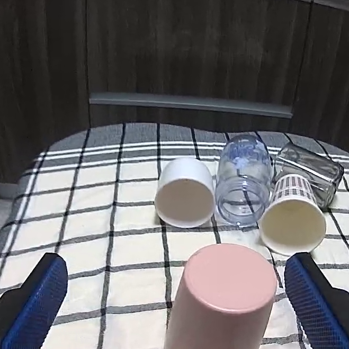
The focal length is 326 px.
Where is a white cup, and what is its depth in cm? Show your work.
Pixel: (185, 192)
Opposite edges: (184, 157), (184, 227)
Size in pixels = 227 - 157 = 70 px
Physical size ≈ 8.3 cm
Depth = focal length × physical size / size in pixels = 326 × 8.3 / 70 = 38.7 cm
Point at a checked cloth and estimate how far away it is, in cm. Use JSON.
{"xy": [100, 235], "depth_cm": 35.6}
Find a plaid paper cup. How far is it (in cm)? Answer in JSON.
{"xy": [292, 219], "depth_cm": 33.3}
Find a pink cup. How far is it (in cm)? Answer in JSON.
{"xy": [218, 317], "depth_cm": 16.7}
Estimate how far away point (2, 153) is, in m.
1.006
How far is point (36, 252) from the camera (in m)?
0.322
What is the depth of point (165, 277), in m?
0.314
